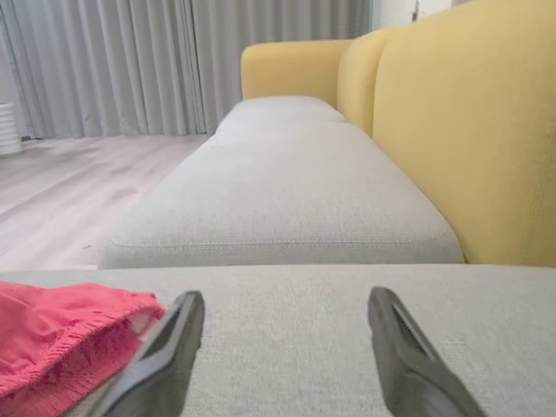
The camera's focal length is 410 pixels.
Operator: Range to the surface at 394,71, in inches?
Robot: roughly 49.7 inches
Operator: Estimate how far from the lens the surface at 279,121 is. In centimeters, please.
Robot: roughly 152.3 centimeters
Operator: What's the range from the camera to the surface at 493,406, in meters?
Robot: roughly 0.224 meters
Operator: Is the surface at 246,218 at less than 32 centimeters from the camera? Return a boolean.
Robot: false
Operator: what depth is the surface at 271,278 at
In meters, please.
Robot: roughly 0.396 meters
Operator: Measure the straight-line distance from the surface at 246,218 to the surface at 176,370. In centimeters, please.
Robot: roughly 54.4 centimeters
